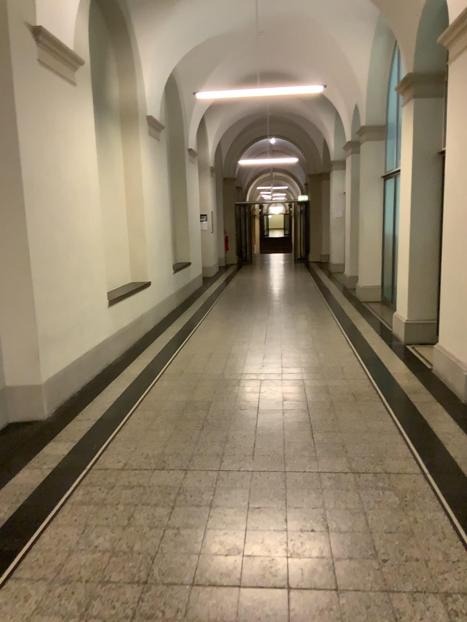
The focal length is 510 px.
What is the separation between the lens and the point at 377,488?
2.88 m

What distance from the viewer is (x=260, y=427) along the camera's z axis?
3.78 metres

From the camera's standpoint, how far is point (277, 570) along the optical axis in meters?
2.23

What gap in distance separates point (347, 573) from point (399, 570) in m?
0.22

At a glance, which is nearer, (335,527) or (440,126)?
(335,527)

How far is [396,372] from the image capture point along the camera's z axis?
4.92 m

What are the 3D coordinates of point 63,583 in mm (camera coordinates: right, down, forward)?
(-719, 1187, 2178)

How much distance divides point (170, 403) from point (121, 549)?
1.94 metres

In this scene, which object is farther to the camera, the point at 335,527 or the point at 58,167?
the point at 58,167

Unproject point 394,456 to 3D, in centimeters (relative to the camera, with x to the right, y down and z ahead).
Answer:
(102, 97, 325)

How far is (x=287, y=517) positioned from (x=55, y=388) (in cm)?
252

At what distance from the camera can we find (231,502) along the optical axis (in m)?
2.77

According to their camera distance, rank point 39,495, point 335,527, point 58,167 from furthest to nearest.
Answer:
point 58,167, point 39,495, point 335,527

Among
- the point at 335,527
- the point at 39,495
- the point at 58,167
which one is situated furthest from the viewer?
the point at 58,167

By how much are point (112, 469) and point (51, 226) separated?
218 cm

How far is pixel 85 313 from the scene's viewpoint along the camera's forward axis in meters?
4.85

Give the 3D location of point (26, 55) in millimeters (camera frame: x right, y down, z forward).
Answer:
(-1573, -1901, 3920)

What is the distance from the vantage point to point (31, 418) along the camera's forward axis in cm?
412

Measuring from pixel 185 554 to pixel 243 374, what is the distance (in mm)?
2700

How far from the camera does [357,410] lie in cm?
403

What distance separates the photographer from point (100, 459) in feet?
10.9

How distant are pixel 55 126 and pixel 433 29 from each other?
11.1ft
